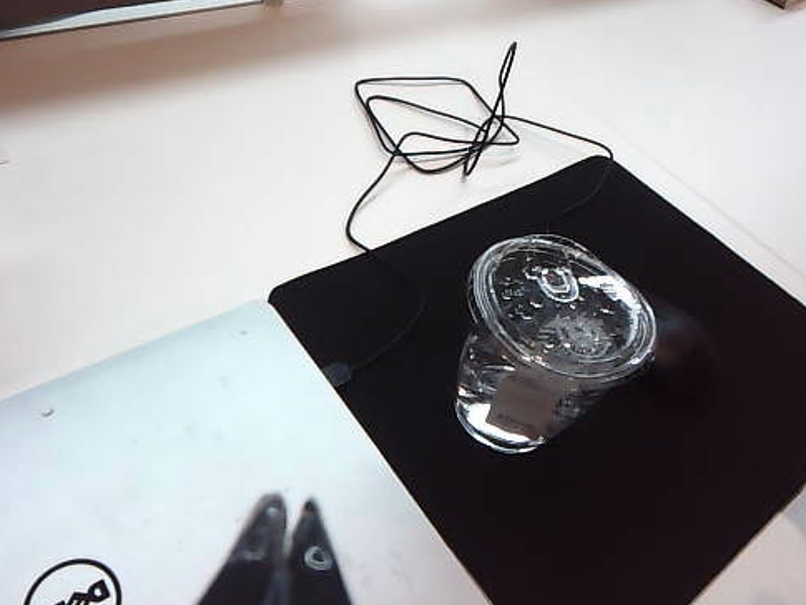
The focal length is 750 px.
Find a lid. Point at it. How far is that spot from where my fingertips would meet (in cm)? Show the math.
Where the fingertips would meet: pixel (290, 527), depth ≈ 9.5 cm
Lid: pixel (562, 313), depth ≈ 38.5 cm
Ahead = object depth - fingertip depth = 38.5 - 9.5 = 29.0 cm
Right of the fingertips ≈ 11.0 cm
Down from the fingertips ≈ 0.7 cm
Total distance = sqrt(ahead^2 + right^2 + down^2) = sqrt(29.0^2 + 11.0^2 + 0.7^2) = 31.0 cm
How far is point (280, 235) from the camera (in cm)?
54.3
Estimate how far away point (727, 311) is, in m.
0.56
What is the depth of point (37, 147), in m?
0.56
